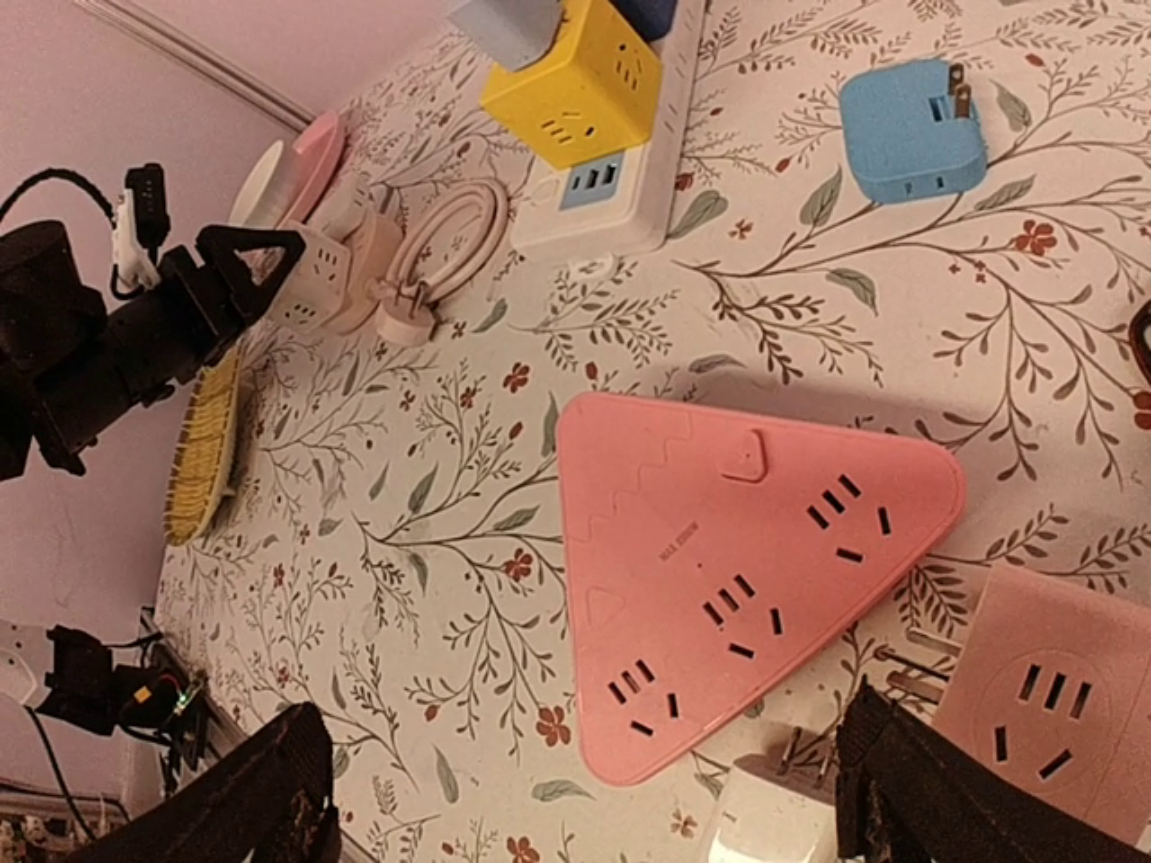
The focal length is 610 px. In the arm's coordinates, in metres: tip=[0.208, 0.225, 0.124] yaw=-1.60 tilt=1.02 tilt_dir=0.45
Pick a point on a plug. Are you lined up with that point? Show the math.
Plug: pixel (912, 133)
Where the gripper would land if it went straight down: (802, 700)
Gap right in the image ≈ 0.088 m
Gap up in the image ≈ 0.190 m
Image right, in the arm's axes = (cos(yaw), sin(yaw)) = (cos(-1.60), sin(-1.60)) = (-0.029, -1.000)
Image up, in the arm's axes = (-sin(yaw), cos(yaw)) = (1.000, -0.029)
Move = gap right * image right + gap up * image up = 0.088 * (-0.029, -1.000) + 0.190 * (1.000, -0.029) = (0.187, -0.094) m
New position = tip + move = (0.208, 0.225) + (0.187, -0.094) = (0.395, 0.131) m
Length of the move = sqrt(0.187^2 + (-0.094)^2) = 0.209 m
Lined up (within 0.02 m)? 0.209 >= 0.02, so no
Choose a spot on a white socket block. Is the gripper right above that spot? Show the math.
White socket block: pixel (624, 223)
Where the gripper would land if it went straight down: (802, 700)
Gap right in the image ≈ -0.040 m
Gap up in the image ≈ 0.197 m
Image right, in the arm's axes = (cos(yaw), sin(yaw)) = (cos(-1.60), sin(-1.60)) = (-0.029, -1.000)
Image up, in the arm's axes = (-sin(yaw), cos(yaw)) = (1.000, -0.029)
Move = gap right * image right + gap up * image up = -0.040 * (-0.029, -1.000) + 0.197 * (1.000, -0.029) = (0.198, 0.034) m
New position = tip + move = (0.208, 0.225) + (0.198, 0.034) = (0.406, 0.259) m
Length of the move = sqrt(0.198^2 + 0.034^2) = 0.201 m
Lined up (within 0.02 m)? 0.201 >= 0.02, so no
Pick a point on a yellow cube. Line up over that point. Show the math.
Yellow cube: pixel (581, 106)
Where the gripper would land if it went straight down: (802, 700)
Gap right in the image ≈ -0.034 m
Gap up in the image ≈ 0.239 m
Image right, in the arm's axes = (cos(yaw), sin(yaw)) = (cos(-1.60), sin(-1.60)) = (-0.029, -1.000)
Image up, in the arm's axes = (-sin(yaw), cos(yaw)) = (1.000, -0.029)
Move = gap right * image right + gap up * image up = -0.034 * (-0.029, -1.000) + 0.239 * (1.000, -0.029) = (0.240, 0.027) m
New position = tip + move = (0.208, 0.225) + (0.240, 0.027) = (0.448, 0.252) m
Length of the move = sqrt(0.240^2 + 0.027^2) = 0.242 m
Lined up before moving (within 0.02 m)? 0.242 >= 0.02, so no
